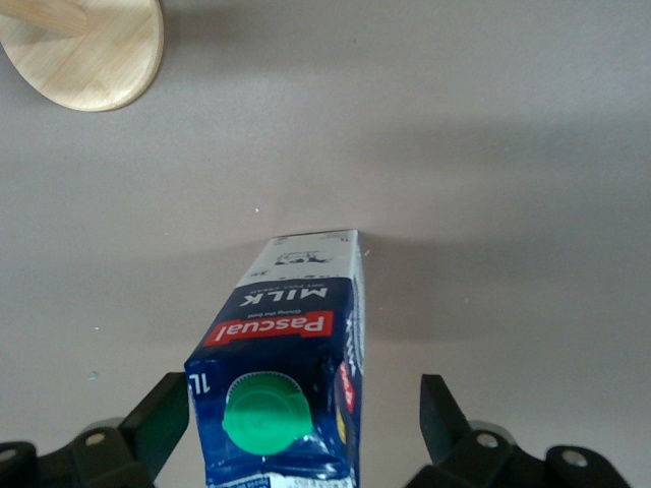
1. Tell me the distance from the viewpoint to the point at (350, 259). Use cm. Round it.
26 cm
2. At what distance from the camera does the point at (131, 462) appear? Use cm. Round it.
9 cm
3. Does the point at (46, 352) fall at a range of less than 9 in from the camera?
no
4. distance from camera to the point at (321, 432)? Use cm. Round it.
16 cm
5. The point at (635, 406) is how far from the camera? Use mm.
374 mm
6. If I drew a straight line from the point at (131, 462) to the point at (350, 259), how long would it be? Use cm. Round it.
19 cm
